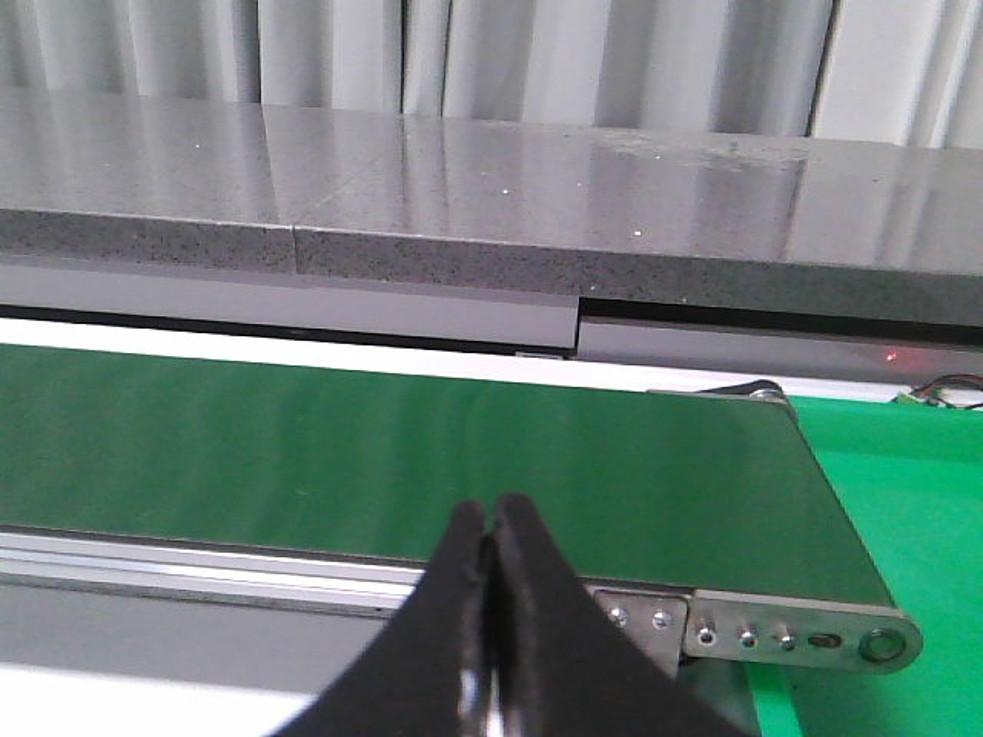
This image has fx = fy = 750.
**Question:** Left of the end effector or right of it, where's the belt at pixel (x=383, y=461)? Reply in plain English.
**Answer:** Left for the belt at pixel (x=383, y=461).

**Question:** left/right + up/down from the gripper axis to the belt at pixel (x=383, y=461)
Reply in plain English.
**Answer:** Move 51 mm left and 96 mm down.

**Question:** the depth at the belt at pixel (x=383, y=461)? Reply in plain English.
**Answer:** That's 343 mm.

